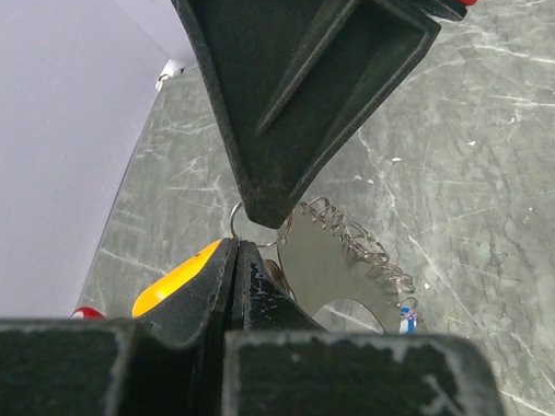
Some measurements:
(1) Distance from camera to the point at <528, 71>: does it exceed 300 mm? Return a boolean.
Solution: true
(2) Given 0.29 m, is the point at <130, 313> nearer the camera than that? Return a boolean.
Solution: false
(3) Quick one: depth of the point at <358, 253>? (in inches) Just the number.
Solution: 8.0
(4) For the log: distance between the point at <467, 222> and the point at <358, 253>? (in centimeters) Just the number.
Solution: 18.5
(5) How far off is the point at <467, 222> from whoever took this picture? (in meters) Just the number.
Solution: 0.348
